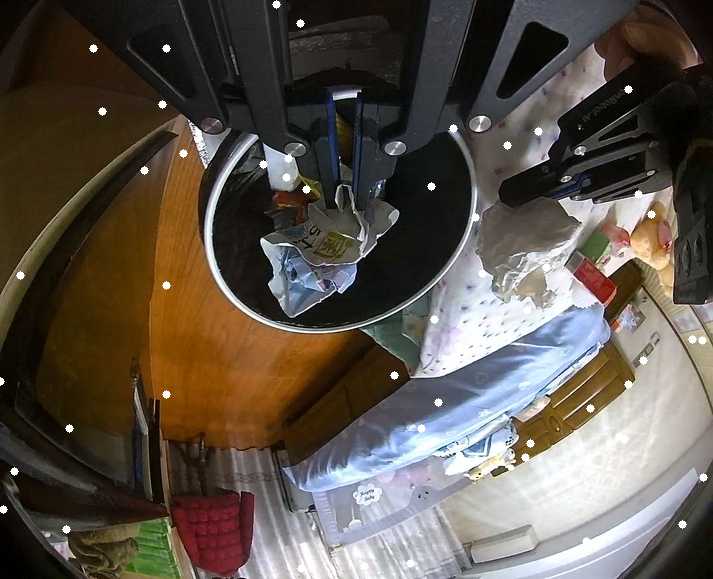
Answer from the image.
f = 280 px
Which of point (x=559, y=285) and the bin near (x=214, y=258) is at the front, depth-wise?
the bin near (x=214, y=258)
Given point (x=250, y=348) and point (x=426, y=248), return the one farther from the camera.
point (x=250, y=348)
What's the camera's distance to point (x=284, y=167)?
~25.4cm
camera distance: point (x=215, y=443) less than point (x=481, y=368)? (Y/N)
N
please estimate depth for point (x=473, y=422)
~71.3cm
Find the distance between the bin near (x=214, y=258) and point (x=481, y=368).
~72.9cm
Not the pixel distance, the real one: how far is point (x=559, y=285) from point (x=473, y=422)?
~59.3cm
